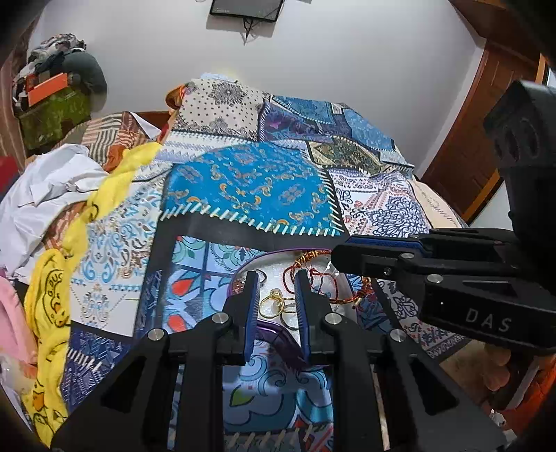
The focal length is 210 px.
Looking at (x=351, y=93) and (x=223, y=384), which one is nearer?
(x=223, y=384)

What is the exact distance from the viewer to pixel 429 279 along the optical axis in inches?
2.53

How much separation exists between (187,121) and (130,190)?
0.872 ft

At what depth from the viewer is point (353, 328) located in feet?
0.231

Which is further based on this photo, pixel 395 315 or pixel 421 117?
pixel 421 117

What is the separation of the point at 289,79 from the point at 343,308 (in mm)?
1451

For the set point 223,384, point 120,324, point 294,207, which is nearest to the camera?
point 223,384

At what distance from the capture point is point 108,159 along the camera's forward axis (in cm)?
54.4

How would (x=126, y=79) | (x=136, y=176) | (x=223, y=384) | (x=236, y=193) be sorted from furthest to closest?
1. (x=126, y=79)
2. (x=136, y=176)
3. (x=236, y=193)
4. (x=223, y=384)

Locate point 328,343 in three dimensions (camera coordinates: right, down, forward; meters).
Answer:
(0.018, 0.044, 0.068)

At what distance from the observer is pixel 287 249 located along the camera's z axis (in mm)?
181

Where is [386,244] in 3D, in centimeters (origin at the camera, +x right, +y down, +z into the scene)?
(6.4, 1.2, 11.5)

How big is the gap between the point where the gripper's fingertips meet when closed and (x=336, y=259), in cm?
3.9

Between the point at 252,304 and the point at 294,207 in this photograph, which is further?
the point at 294,207

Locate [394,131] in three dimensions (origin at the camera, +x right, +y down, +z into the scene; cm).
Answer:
(103.7, -82.7, 157.5)

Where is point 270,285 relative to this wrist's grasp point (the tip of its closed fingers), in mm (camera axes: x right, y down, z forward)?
(-6, 12, 29)

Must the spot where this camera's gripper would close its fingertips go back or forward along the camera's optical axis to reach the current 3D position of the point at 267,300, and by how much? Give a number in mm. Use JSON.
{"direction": "forward", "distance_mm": 19}

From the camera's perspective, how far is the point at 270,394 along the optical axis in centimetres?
11.2

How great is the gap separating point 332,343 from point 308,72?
151.9 cm

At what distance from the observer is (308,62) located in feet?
3.596

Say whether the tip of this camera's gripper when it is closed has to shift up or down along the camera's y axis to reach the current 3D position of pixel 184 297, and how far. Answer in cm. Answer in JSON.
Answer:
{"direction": "down", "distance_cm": 2.3}

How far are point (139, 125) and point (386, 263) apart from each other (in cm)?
92.9

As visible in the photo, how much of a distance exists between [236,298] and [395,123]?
6.511ft

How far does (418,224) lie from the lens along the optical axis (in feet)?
0.771

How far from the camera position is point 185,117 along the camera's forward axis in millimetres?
452

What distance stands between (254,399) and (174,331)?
0.076 metres

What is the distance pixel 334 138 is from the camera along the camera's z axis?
1.623ft
